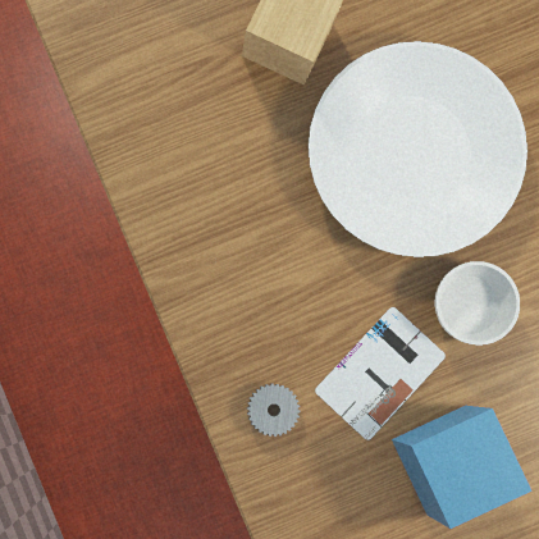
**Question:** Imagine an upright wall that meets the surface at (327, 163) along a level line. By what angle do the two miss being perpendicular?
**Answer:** about 34°

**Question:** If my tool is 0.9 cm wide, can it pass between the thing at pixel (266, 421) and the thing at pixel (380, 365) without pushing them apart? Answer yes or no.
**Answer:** yes

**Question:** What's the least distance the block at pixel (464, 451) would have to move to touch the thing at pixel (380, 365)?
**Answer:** about 1.2 cm

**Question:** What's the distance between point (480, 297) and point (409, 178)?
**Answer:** about 10.2 cm

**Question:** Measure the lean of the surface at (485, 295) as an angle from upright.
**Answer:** about 90°

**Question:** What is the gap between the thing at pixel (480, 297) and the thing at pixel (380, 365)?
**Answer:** about 1.5 cm

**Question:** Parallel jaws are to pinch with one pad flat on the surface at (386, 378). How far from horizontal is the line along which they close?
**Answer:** about 90°

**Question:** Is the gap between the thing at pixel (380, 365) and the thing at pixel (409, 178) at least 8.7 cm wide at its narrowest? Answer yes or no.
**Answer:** no

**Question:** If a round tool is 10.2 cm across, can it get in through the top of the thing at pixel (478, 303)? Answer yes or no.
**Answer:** no

